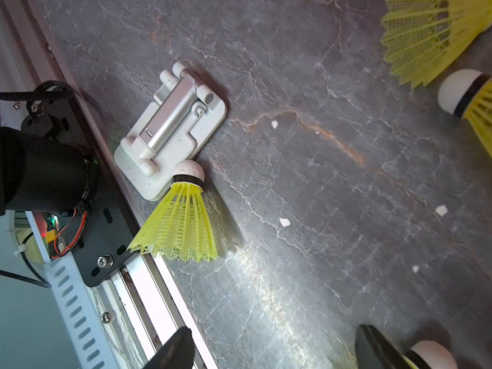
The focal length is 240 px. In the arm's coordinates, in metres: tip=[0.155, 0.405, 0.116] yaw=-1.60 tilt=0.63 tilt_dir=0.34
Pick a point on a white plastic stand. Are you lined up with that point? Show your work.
White plastic stand: pixel (147, 165)
Spot straight below the gripper: (307, 288)
Gap right in the image: about -0.134 m
Gap up in the image: about 0.093 m
Image right, in the arm's axes = (cos(yaw), sin(yaw)) = (cos(-1.60), sin(-1.60)) = (-0.029, -1.000)
Image up, in the arm's axes = (-sin(yaw), cos(yaw)) = (1.000, -0.029)
Move = gap right * image right + gap up * image up = -0.134 * (-0.029, -1.000) + 0.093 * (1.000, -0.029) = (0.097, 0.131) m
New position = tip + move = (0.155, 0.405) + (0.097, 0.131) = (0.252, 0.536) m
Distance to move = sqrt(0.097^2 + 0.131^2) = 0.163 m
Lined up (within 0.02 m)? 0.163 >= 0.02, so no
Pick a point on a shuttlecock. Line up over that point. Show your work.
Shuttlecock: pixel (433, 24)
Spot straight below the gripper: (307, 288)
Gap right in the image: about 0.091 m
Gap up in the image: about 0.175 m
Image right, in the arm's axes = (cos(yaw), sin(yaw)) = (cos(-1.60), sin(-1.60)) = (-0.029, -1.000)
Image up, in the arm's axes = (-sin(yaw), cos(yaw)) = (1.000, -0.029)
Move = gap right * image right + gap up * image up = 0.091 * (-0.029, -1.000) + 0.175 * (1.000, -0.029) = (0.172, -0.096) m
New position = tip + move = (0.155, 0.405) + (0.172, -0.096) = (0.327, 0.309) m
Distance to move = sqrt(0.172^2 + (-0.096)^2) = 0.197 m
Lined up before moving (within 0.02 m)? 0.197 >= 0.02, so no
